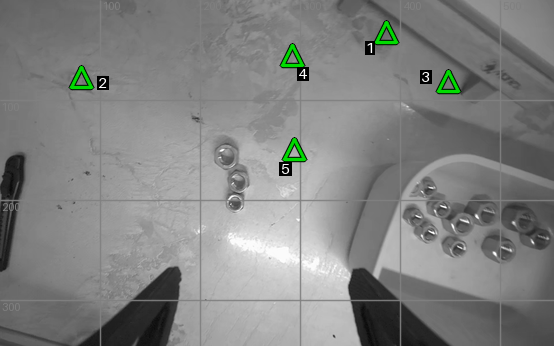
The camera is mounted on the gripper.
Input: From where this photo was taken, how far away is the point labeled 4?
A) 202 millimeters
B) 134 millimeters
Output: A) 202 millimeters
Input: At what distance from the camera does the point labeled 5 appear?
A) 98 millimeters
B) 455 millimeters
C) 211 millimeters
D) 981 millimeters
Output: C) 211 millimeters
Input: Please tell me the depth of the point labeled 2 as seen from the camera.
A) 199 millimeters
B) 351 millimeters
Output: A) 199 millimeters
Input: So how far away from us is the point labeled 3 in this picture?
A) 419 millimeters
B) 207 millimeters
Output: B) 207 millimeters
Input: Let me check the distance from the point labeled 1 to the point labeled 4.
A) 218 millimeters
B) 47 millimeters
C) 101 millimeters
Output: C) 101 millimeters
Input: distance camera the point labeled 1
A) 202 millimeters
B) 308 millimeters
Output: A) 202 millimeters
